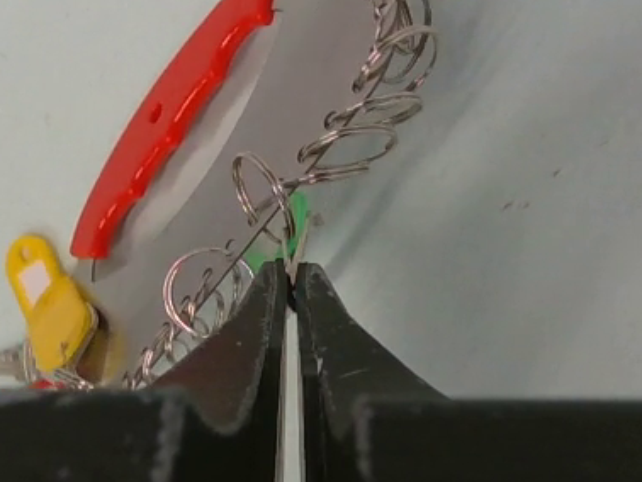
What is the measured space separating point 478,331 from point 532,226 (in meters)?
0.035

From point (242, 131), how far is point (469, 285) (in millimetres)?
84

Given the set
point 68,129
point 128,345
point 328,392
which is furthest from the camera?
point 68,129

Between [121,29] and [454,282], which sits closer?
[454,282]

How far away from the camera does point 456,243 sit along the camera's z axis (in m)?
0.202

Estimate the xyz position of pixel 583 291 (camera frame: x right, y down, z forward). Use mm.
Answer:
(75, 14, 193)

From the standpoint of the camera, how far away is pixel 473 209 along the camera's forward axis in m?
0.201

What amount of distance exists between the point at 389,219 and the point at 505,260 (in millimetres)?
36

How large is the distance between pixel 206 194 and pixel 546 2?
0.388ft

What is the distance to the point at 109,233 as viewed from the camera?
0.227 meters

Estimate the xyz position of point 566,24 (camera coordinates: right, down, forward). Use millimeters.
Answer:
(71, -63, 192)

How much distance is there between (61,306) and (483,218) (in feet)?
0.464

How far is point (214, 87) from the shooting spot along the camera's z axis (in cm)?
21.2

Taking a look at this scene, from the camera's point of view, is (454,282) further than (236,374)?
Yes

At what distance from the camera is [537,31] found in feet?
0.637

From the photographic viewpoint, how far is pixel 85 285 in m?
0.231

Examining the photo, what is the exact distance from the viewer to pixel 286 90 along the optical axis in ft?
0.644

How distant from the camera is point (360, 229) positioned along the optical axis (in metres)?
0.210

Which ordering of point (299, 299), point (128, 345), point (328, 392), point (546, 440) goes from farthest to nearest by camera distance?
point (128, 345) > point (299, 299) > point (328, 392) > point (546, 440)

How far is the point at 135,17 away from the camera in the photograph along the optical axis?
0.758 ft

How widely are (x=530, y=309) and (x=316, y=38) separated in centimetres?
10.1

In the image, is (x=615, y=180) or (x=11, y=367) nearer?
(x=615, y=180)

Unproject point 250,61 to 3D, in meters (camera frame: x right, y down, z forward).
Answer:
(-0.023, -0.058, 0.210)
